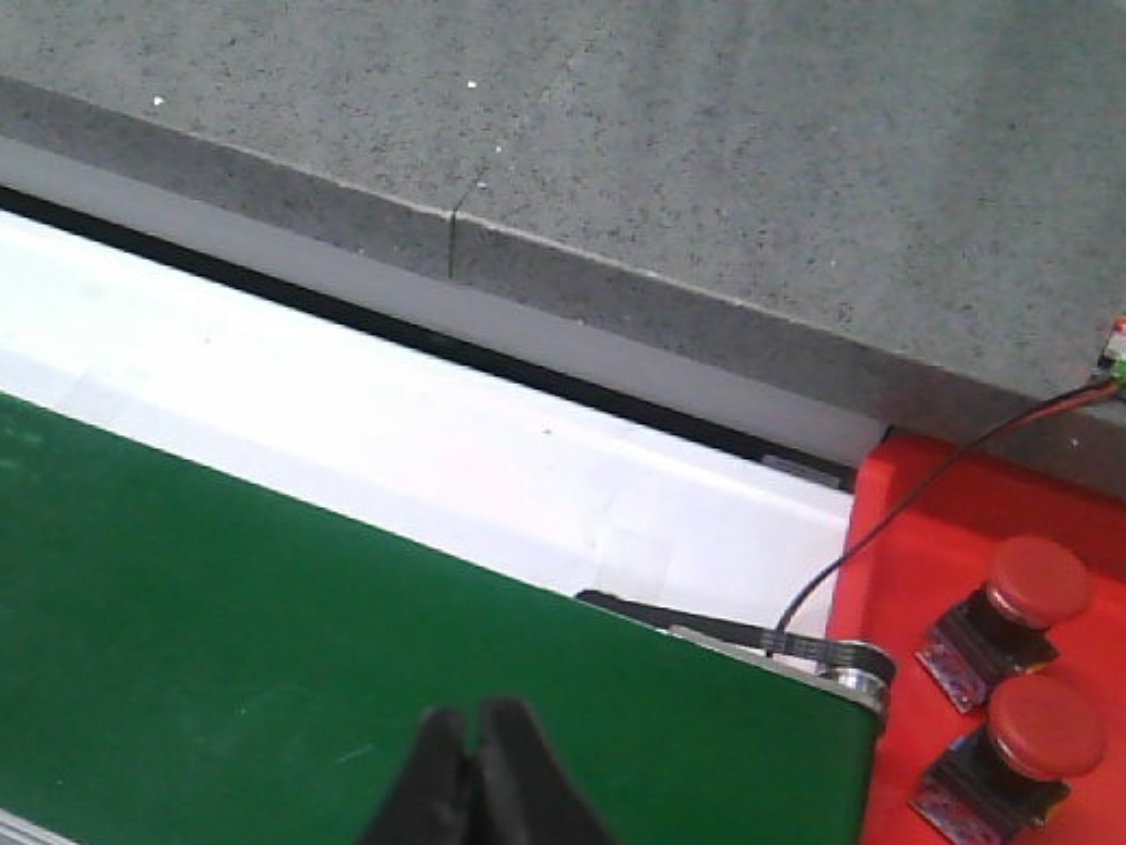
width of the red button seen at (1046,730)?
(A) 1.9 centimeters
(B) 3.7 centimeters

B

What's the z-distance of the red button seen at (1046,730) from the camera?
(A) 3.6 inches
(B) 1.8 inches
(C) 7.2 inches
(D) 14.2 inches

D

